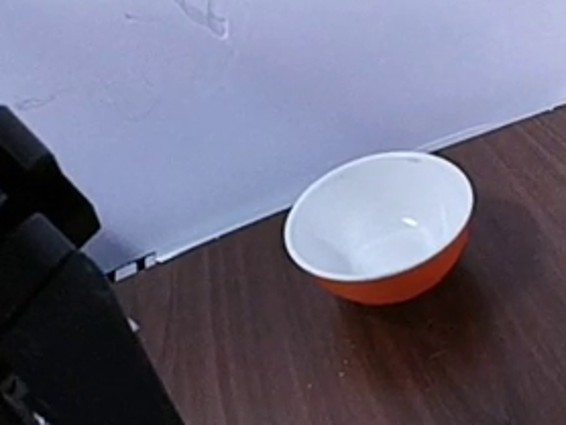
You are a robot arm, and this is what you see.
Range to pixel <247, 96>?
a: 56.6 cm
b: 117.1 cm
a

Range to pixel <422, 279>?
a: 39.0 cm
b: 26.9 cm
a

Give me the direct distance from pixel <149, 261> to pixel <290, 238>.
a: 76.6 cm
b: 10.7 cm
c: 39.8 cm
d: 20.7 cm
d

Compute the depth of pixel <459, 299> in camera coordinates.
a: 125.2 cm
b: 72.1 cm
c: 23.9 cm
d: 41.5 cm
d

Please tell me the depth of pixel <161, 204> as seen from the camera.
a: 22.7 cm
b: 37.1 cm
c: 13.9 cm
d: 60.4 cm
d

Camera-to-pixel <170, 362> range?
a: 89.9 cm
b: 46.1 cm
b

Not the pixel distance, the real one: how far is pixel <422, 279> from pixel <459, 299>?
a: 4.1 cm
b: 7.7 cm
a

